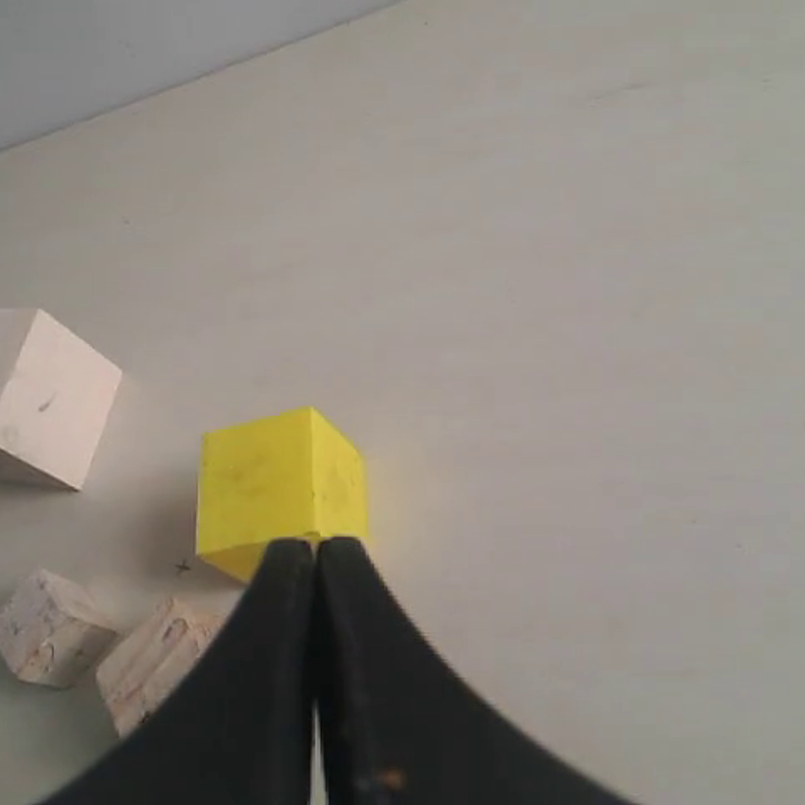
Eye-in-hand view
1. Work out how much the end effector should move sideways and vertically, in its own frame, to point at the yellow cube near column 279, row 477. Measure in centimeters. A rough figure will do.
1 cm left, 10 cm down
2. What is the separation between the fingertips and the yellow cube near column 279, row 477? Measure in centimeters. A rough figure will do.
24 cm
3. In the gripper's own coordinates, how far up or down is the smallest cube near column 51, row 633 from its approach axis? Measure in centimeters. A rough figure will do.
19 cm down
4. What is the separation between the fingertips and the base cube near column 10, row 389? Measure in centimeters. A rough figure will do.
35 cm
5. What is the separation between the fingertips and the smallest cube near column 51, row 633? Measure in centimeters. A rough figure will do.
33 cm
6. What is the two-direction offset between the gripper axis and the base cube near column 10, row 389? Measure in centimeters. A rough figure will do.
15 cm left, 9 cm down
